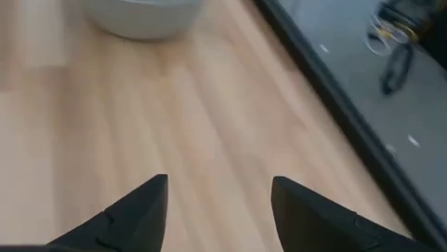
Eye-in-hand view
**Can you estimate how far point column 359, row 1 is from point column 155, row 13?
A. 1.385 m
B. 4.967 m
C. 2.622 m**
C

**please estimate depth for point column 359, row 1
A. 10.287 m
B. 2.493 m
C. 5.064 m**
B

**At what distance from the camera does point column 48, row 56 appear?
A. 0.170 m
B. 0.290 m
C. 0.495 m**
B

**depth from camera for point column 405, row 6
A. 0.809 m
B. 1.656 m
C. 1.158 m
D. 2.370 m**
D

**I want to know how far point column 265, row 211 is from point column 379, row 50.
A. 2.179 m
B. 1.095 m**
A

